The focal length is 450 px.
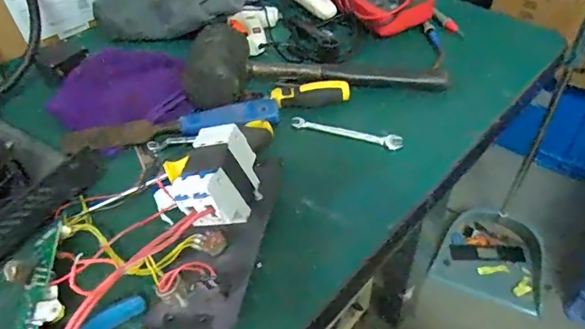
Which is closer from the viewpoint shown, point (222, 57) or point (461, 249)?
point (222, 57)

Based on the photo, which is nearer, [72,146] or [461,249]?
[72,146]

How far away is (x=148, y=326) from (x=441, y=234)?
3.558ft

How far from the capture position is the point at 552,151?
1401 millimetres

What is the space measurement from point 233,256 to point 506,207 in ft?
3.844

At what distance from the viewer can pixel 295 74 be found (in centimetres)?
51.3

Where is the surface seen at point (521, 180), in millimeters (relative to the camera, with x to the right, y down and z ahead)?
(682, 47, 1356)

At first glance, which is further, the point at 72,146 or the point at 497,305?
the point at 497,305

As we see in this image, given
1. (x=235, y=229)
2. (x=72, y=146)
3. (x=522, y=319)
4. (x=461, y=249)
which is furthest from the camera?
(x=461, y=249)

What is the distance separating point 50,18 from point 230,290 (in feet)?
1.626

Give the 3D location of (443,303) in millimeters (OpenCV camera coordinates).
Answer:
(404, 370, 1212)

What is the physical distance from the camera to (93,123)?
487 millimetres

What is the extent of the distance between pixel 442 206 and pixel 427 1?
0.848m

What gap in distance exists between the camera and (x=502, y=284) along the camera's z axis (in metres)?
1.215

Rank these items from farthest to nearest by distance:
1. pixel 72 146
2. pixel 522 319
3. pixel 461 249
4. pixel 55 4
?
1. pixel 461 249
2. pixel 522 319
3. pixel 55 4
4. pixel 72 146

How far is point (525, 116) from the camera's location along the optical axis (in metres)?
1.327

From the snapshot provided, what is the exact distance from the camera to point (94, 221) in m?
0.419

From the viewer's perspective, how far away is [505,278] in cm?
122.4

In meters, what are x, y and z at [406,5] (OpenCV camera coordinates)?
(0.144, -0.200, 0.571)

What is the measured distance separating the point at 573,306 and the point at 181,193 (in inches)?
44.84

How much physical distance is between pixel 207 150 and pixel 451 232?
1.097 metres

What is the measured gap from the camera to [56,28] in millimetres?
629

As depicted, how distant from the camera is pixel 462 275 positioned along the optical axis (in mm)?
1244
